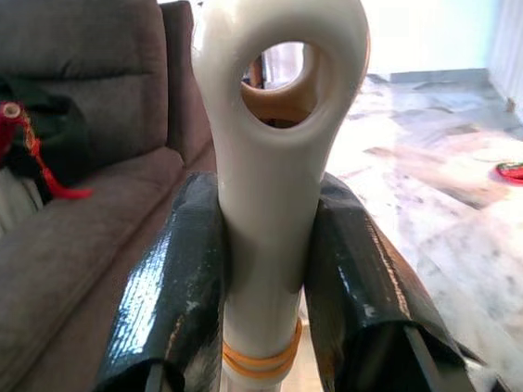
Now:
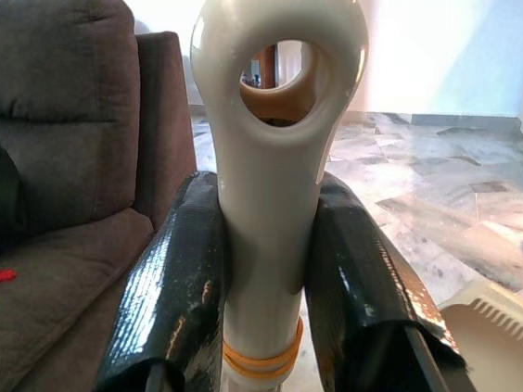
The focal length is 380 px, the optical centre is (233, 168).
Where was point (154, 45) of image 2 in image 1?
[173, 12]
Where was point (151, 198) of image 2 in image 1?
[181, 139]
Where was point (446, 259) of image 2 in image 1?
[425, 190]
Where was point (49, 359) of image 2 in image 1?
[130, 244]
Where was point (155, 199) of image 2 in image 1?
[183, 140]
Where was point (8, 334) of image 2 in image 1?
[103, 224]
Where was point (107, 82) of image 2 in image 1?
[144, 41]
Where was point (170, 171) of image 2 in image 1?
[193, 117]
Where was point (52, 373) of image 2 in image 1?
[133, 255]
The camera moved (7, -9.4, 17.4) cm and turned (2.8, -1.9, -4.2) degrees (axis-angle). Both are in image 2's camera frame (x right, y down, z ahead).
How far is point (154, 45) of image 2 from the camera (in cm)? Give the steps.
Same point in image 1: (173, 12)
Lens distortion: small
Without the rotation = (173, 12) rotated by (-2.8, 1.9, 4.2) degrees = (197, 30)
Shift in x = 197 - 154 = 43 px
Pixels from centre = 197 - 233 = -36 px
Depth = (focal length × move right - pixels from centre × move ahead) / shift = (380 × 7 - (-36) × 17.4) / 43 = (2660 - (-626.4)) / 43 = 3286.4 / 43 = 76.4 cm
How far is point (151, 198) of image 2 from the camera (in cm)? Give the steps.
Same point in image 1: (181, 139)
Lens distortion: small
Without the rotation = (181, 139) rotated by (-2.8, 1.9, 4.2) degrees = (195, 154)
Shift in x = 195 - 151 = 44 px
Pixels from centre = 195 - 233 = -38 px
Depth = (focal length × move right - pixels from centre × move ahead) / shift = (380 × 7 - (-38) × 17.4) / 44 = (2660 - (-661.2)) / 44 = 3321.2 / 44 = 75.5 cm
